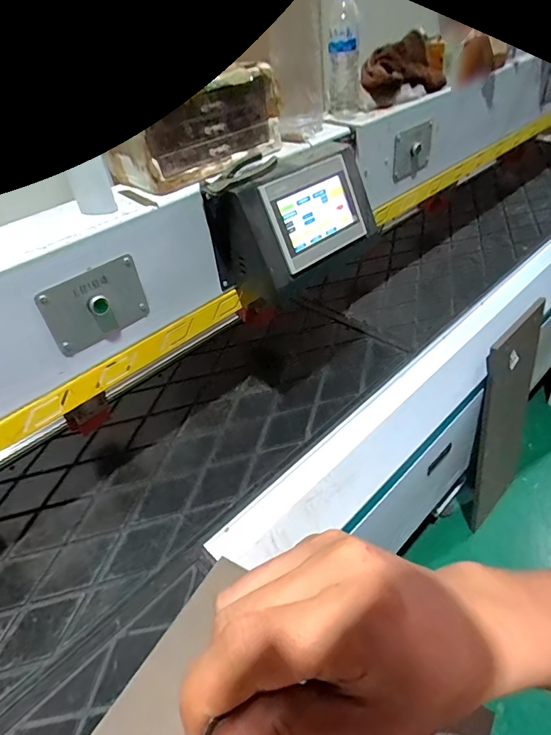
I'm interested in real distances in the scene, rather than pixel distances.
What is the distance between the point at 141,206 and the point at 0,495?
2.092 feet

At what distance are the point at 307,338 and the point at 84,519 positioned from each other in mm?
660

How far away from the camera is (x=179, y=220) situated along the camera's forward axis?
2.369 ft

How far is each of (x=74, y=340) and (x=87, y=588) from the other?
1.291 ft

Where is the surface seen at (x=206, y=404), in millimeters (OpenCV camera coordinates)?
(-154, 82, 1028)

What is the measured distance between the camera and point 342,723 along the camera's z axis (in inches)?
6.40

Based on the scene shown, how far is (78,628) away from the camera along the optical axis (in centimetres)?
68.4

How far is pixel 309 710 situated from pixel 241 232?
0.688 meters

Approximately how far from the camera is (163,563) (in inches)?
29.25

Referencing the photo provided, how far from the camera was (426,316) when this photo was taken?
3.902ft

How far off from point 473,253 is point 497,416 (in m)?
0.563

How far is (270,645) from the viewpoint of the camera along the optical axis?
0.149 m

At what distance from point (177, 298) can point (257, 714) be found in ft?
2.300

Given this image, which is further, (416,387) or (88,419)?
(416,387)

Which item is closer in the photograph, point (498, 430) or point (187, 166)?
point (187, 166)

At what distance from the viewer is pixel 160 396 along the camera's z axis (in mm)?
1052

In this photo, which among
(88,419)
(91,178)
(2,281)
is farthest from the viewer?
(88,419)

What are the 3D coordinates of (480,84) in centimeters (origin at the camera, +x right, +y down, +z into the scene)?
(49.5, -68.2, 110.5)

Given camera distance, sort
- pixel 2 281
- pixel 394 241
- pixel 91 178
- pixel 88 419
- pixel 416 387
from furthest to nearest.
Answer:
pixel 394 241 > pixel 416 387 > pixel 88 419 > pixel 91 178 > pixel 2 281

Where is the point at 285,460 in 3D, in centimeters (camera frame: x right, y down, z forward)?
(2.0, 17.7, 87.0)

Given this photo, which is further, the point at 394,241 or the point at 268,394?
the point at 394,241

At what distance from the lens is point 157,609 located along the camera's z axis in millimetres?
694

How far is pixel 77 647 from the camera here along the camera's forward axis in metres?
0.664
